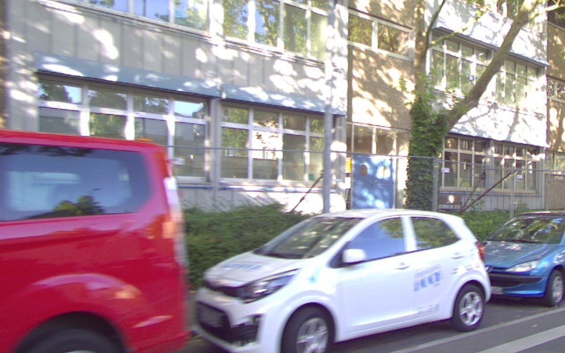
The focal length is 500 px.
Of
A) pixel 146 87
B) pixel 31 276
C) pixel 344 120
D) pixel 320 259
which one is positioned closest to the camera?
pixel 31 276

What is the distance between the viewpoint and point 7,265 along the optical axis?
11.2ft

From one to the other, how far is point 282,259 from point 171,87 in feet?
29.1

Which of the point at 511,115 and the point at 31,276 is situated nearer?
the point at 31,276

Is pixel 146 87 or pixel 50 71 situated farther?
pixel 146 87

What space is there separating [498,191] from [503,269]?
14.7 meters

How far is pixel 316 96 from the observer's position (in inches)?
616

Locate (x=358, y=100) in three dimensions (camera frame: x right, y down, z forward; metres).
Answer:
(2.65, -2.55, 17.35)

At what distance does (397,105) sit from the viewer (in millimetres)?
18391

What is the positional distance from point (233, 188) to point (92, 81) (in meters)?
4.18

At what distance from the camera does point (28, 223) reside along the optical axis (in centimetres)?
350

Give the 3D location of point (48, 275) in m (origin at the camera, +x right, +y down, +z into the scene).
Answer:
(-1.51, 0.63, 3.51)

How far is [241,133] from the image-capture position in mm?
14408

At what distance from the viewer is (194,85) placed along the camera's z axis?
13.2m

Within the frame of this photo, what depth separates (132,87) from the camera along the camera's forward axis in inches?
508

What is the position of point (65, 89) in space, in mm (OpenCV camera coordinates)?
(-4783, -1870, 12158)

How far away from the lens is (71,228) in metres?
3.69

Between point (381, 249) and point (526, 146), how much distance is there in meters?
19.8

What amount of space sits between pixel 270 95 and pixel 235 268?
9860mm

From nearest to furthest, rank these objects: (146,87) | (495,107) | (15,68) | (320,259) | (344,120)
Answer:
(320,259) → (15,68) → (146,87) → (344,120) → (495,107)

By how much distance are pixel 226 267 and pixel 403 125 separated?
14.6m

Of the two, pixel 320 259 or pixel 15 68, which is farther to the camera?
pixel 15 68

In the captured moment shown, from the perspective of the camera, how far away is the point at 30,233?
348 centimetres
